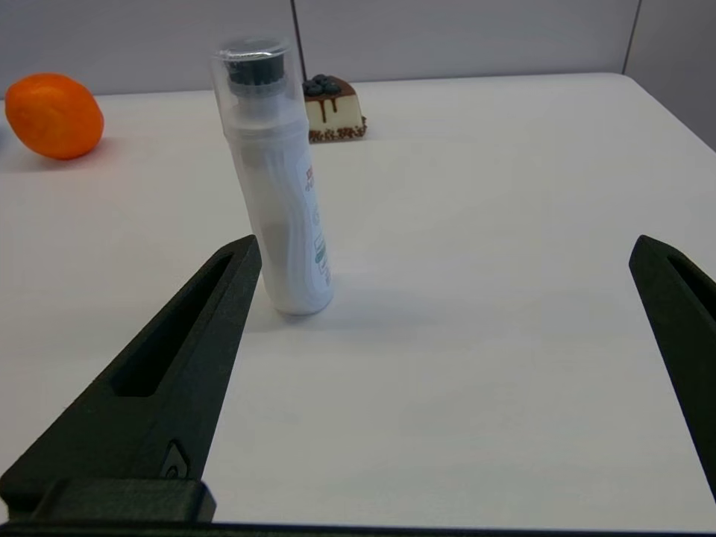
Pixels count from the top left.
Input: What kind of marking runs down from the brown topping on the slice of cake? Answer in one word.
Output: Drips
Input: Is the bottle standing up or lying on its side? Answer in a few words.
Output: Standing up
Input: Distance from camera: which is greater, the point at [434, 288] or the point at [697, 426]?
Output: The point at [434, 288]
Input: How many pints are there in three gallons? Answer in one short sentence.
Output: There are 24 pints in three gallons.
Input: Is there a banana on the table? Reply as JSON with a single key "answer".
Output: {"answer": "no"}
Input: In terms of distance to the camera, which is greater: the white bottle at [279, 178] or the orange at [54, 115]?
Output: The orange
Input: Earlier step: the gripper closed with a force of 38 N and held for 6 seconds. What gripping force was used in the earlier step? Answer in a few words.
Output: 38 N
